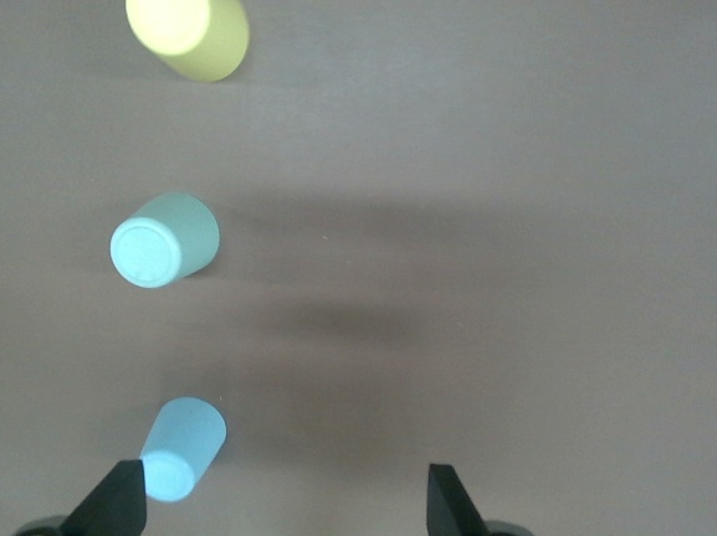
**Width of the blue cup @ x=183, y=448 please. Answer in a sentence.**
The physical width of the blue cup @ x=183, y=448 comes out to 65mm.

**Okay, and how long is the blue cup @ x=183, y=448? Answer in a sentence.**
The estimate for the length of the blue cup @ x=183, y=448 is 103mm.

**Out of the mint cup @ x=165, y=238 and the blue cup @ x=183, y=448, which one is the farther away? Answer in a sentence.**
Of the pair the mint cup @ x=165, y=238 and the blue cup @ x=183, y=448, the one farther out is the blue cup.

